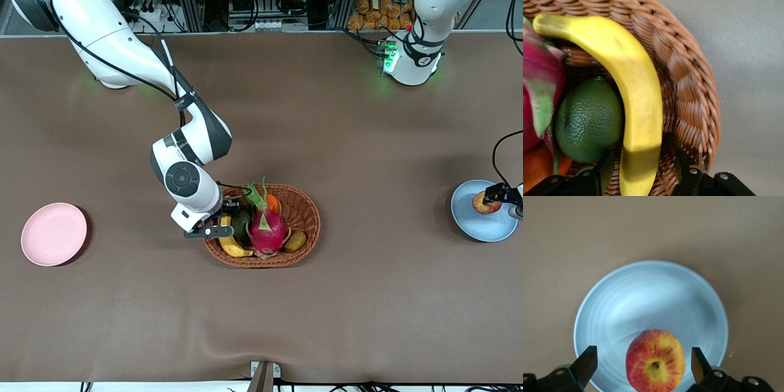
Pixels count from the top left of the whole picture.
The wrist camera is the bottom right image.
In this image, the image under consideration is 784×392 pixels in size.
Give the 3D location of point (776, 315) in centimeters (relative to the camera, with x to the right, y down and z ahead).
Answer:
(18.8, 3.4, 23.9)

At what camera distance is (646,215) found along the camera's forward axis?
20.8 centimetres

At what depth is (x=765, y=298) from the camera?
0.769 feet

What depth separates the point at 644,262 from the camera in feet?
0.633

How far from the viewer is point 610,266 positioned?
0.704 ft

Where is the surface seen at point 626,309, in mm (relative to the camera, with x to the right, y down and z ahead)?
(-37, 22, 220)

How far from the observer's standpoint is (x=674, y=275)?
207mm

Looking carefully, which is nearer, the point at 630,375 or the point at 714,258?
the point at 630,375

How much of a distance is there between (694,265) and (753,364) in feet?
0.606

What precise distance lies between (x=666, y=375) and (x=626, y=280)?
12.3cm

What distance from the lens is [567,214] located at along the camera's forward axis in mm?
202

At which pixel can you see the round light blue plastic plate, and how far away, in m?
[645,294], 0.218 m

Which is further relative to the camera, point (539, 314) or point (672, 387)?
point (539, 314)

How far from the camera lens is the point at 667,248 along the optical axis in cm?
21.6

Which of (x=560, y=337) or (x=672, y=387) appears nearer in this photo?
(x=672, y=387)

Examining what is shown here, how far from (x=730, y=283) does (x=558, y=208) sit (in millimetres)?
249

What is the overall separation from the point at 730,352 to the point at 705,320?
0.074 metres

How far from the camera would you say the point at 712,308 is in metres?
0.213
